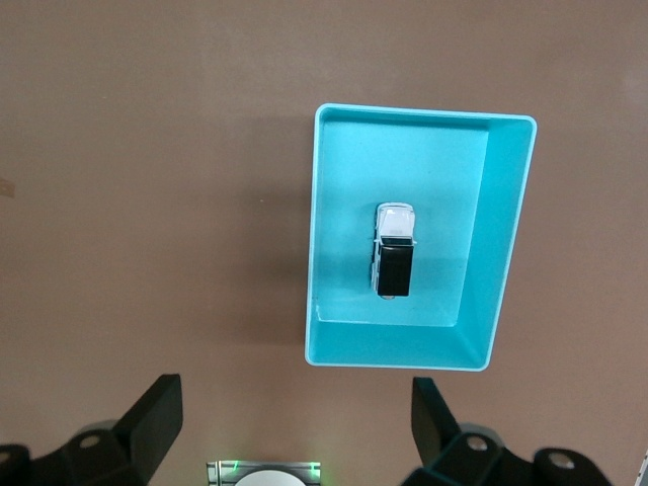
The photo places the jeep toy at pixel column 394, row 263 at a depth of 50.3 cm.
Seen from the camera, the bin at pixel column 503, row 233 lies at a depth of 47.3 cm.
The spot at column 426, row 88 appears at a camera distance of 50.2 cm.
